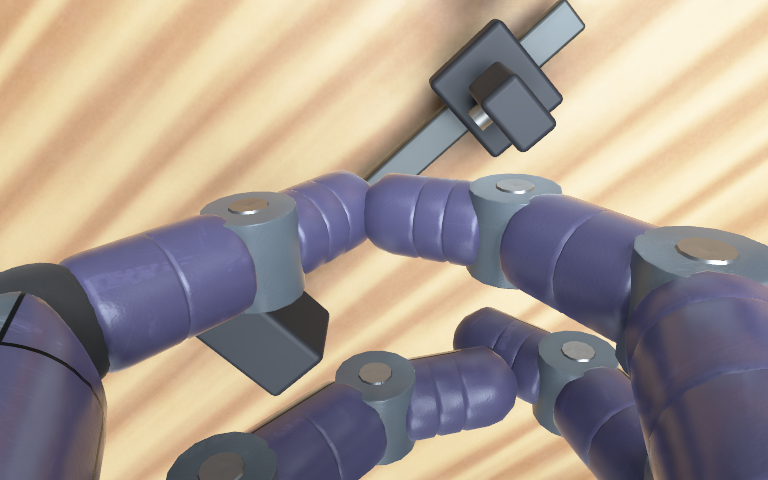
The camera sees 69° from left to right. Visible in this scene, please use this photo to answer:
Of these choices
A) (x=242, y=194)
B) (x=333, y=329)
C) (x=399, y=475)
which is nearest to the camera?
(x=242, y=194)

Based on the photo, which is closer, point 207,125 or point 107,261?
point 107,261

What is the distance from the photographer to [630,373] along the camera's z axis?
0.269 feet

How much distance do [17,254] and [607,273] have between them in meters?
0.508

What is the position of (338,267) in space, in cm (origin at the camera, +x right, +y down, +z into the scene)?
(-3.8, 2.3, 47.3)

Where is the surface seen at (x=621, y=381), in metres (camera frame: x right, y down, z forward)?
(0.054, 0.032, 0.127)

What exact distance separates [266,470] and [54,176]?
417 millimetres

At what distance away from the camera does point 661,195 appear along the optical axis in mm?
445

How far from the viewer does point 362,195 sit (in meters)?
0.128

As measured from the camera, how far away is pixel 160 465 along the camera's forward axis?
0.568 m

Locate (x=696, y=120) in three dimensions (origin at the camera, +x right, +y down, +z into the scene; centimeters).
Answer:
(23.4, -8.9, 42.0)

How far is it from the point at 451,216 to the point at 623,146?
0.360m

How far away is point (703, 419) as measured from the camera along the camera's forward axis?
58mm

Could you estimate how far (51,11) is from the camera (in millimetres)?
388

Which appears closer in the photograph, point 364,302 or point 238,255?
point 238,255

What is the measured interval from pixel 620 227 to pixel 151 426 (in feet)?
1.820

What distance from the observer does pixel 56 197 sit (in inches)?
17.57

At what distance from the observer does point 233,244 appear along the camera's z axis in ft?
0.338

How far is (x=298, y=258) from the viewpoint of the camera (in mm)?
115

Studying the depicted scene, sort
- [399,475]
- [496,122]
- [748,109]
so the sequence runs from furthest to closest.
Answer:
[399,475] → [748,109] → [496,122]

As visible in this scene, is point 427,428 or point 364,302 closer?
point 427,428

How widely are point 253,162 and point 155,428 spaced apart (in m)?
0.295

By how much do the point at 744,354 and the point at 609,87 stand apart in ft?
1.279
